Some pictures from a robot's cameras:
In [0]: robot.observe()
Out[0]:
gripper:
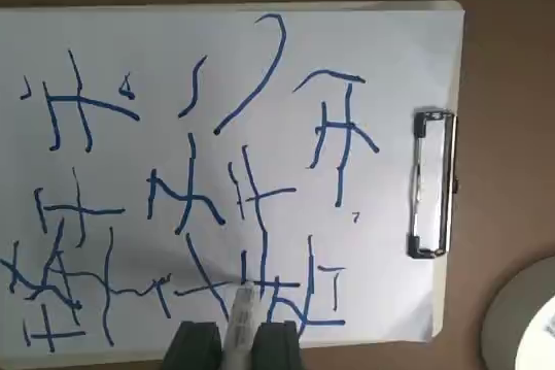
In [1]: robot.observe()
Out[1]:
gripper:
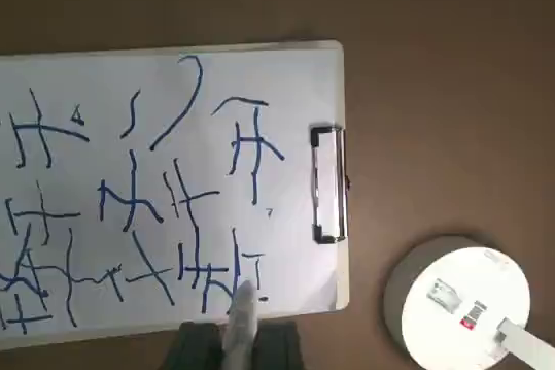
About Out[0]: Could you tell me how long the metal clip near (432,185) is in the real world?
About 9.7 centimeters.
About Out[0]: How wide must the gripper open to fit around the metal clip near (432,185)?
Best guess: 3.1 centimeters.
